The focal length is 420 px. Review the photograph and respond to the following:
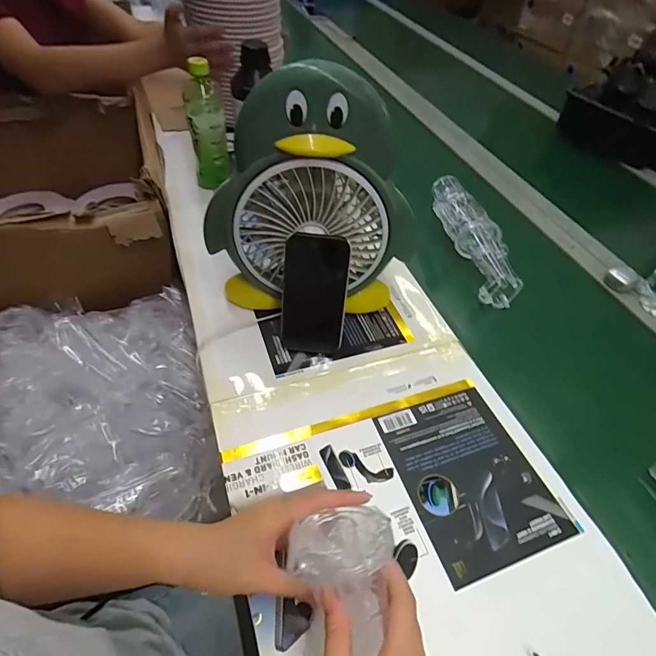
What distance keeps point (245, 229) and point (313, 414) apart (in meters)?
0.233

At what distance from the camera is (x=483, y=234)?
67.1 cm

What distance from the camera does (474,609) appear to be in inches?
14.50

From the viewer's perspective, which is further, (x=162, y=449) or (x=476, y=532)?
(x=162, y=449)

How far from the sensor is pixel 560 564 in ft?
1.288

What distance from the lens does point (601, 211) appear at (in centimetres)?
137.4

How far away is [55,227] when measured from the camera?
0.667m

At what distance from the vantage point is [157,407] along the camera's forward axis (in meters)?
0.599

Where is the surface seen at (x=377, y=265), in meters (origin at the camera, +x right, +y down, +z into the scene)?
(0.063, -0.080, 0.540)

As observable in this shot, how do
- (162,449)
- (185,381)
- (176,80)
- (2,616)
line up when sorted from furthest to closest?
(176,80) > (185,381) > (162,449) > (2,616)

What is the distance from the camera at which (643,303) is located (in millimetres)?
651

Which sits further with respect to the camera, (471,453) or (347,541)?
(471,453)

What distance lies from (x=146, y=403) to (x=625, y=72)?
1198 mm

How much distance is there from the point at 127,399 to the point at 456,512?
17.71 inches

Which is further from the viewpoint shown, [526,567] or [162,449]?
[162,449]

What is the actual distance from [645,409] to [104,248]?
0.988 m

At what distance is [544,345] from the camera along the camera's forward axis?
2.713 feet

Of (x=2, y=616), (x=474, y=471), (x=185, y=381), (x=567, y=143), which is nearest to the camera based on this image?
(x=2, y=616)

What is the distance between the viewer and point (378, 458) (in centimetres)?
45.7

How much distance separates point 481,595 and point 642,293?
0.550 metres

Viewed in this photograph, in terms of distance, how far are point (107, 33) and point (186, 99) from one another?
24.28 inches

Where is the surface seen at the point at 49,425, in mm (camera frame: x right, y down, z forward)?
(-365, 127, 550)

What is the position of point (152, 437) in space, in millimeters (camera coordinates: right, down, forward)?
(-235, 146, 561)
